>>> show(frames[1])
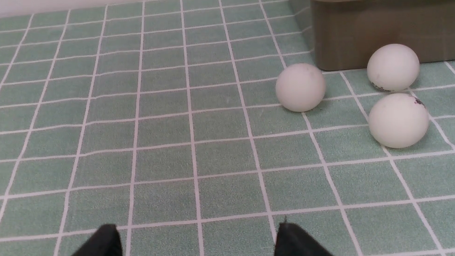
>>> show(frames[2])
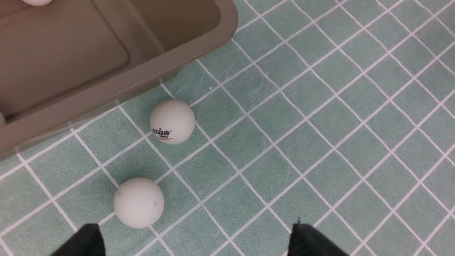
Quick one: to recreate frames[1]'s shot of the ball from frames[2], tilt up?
No
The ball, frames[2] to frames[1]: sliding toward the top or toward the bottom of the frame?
Toward the top
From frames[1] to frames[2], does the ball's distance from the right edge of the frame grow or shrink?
Grow
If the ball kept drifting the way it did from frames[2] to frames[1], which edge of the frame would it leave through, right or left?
Right
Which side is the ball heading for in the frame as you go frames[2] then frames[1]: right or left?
Right
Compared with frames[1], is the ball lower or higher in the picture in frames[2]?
Lower
